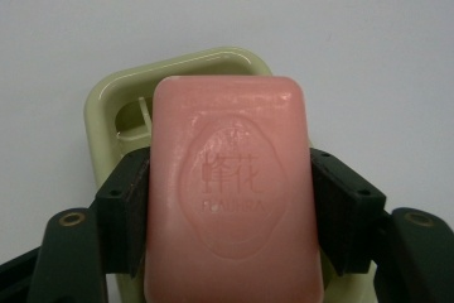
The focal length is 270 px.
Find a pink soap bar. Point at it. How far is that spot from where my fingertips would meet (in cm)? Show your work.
Where the fingertips would meet: pixel (220, 169), depth ≈ 11.4 cm
Pink soap bar: pixel (232, 249), depth ≈ 6.9 cm
Forward = object depth − fingertip depth = 6.9 − 11.4 = -4.5 cm
Right of the fingertips ≈ -0.1 cm
Down from the fingertips ≈ 1.7 cm
Total distance = √(forward² + right² + down²) = √((-4.5)² + (-0.1)² + 1.7²) = 4.8 cm
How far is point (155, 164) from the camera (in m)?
0.079
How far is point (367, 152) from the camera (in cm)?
14.6
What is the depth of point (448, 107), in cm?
15.8
